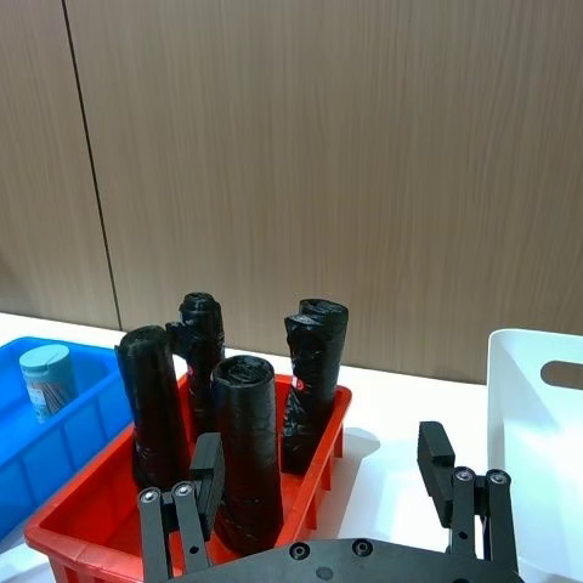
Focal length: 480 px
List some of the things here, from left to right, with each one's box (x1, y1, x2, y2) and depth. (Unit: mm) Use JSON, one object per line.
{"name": "small jar", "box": [19, 344, 78, 423], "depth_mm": 504}
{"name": "red plastic basket", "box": [26, 375, 351, 583], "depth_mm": 369}
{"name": "black plastic bag roll", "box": [115, 326, 189, 491], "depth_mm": 395}
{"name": "black plastic bag roll", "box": [168, 293, 225, 438], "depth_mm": 452}
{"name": "black plastic bag roll", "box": [213, 356, 283, 555], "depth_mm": 351}
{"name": "black plastic bag roll", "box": [282, 300, 349, 474], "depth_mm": 420}

